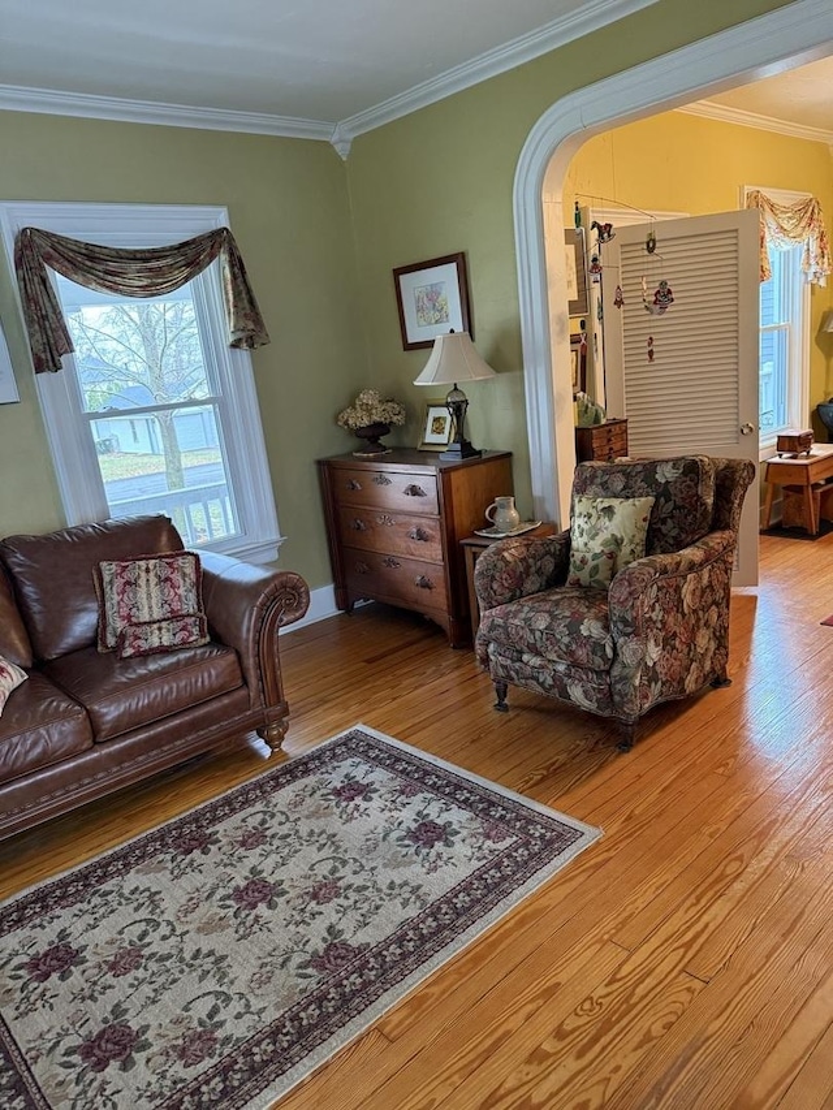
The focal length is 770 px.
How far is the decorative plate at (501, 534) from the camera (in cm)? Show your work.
Edges: (474, 535), (540, 526)
Physical span ~ 31.8 cm
Span in pixels = sqrt((540 - 474)**2 + (535 - 526)**2) = 67 px
Depth = focal length * physical span / span in pixels = 770 * 31.8 / 67 = 365.5 cm
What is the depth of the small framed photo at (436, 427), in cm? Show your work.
Edges: (442, 404), (434, 450)
Physical span ~ 25.0 cm
Span in pixels = sqrt((442 - 434)**2 + (450 - 404)**2) = 47 px
Depth = focal length * physical span / span in pixels = 770 * 25.0 / 47 = 409.6 cm
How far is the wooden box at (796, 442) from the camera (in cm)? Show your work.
Edges: (776, 443), (812, 443)
Physical span ~ 25.1 cm
Span in pixels = 812 - 776 = 36 px
Depth = focal length * physical span / span in pixels = 770 * 25.1 / 36 = 536.9 cm
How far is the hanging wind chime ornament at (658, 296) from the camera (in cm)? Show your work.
Edges: (661, 280), (661, 315)
Physical span ~ 18.3 cm
Span in pixels = 315 - 280 = 35 px
Depth = focal length * physical span / span in pixels = 770 * 18.3 / 35 = 402.6 cm
